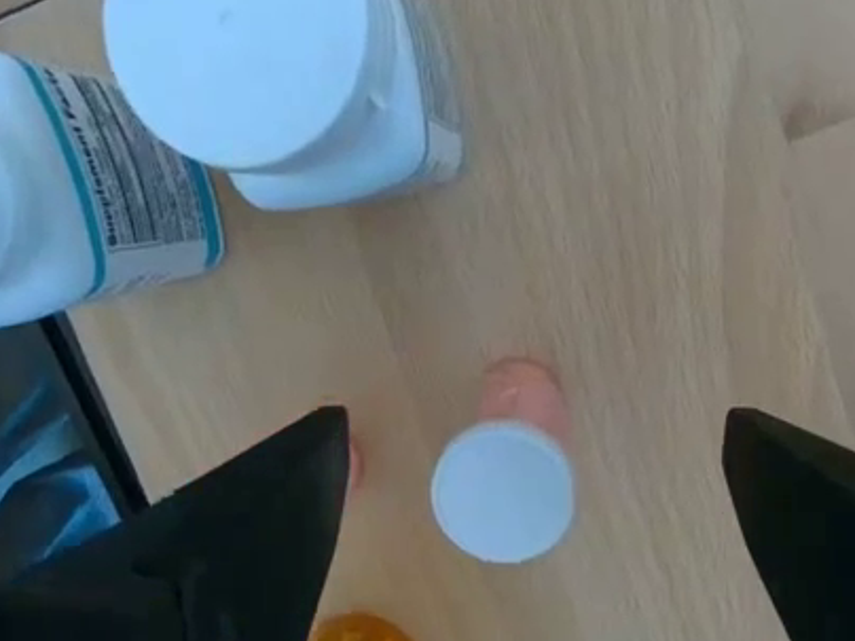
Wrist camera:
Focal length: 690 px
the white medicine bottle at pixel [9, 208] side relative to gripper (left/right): left
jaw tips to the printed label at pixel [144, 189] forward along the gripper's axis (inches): 2
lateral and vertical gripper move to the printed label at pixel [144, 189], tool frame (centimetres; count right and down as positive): -9, -3
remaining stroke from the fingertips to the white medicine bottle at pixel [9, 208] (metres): 0.02
